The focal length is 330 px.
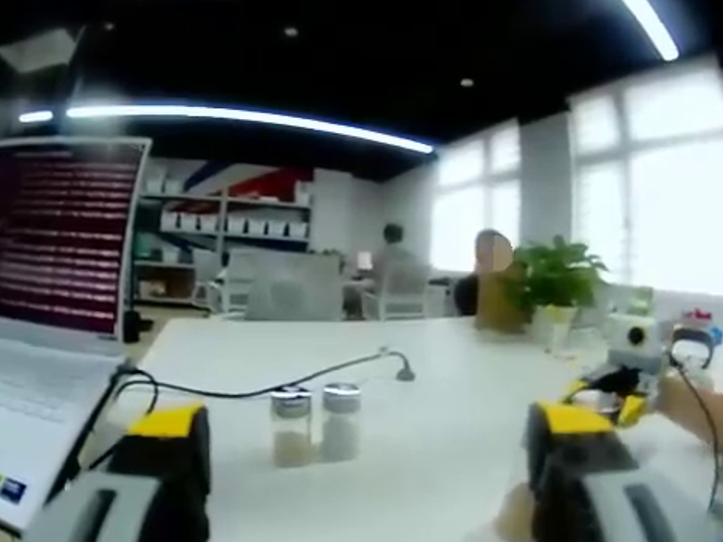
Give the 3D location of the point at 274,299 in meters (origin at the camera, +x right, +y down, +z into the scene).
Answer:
(-0.430, 0.142, 1.567)

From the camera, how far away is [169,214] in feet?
13.82

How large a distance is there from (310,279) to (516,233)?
2.30 m

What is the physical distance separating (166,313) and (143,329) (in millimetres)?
779

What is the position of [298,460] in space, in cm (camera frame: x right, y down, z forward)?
(-7.4, 21.7, 32.2)

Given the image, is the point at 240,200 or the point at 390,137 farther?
the point at 240,200

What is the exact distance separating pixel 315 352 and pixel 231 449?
18.19 inches

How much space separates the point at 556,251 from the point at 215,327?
1162mm

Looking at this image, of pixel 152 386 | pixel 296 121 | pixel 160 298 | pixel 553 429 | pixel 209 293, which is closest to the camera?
pixel 553 429

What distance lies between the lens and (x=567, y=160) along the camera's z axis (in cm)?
238.0

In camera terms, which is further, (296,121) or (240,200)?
(240,200)

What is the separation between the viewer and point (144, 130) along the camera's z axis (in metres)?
3.73

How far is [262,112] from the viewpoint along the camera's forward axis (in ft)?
10.21

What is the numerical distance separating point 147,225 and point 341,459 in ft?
11.64

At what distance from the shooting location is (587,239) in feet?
7.31

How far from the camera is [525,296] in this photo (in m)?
0.97

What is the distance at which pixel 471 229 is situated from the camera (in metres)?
3.60

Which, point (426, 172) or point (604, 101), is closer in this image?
point (604, 101)

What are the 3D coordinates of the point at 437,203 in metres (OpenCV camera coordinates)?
(1.023, -0.911, 4.247)

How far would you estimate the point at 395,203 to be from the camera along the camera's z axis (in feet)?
17.53

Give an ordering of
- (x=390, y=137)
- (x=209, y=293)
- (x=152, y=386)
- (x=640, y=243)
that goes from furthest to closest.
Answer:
(x=390, y=137), (x=209, y=293), (x=640, y=243), (x=152, y=386)

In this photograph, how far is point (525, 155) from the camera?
9.280 feet

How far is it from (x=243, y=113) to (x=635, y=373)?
3702 millimetres
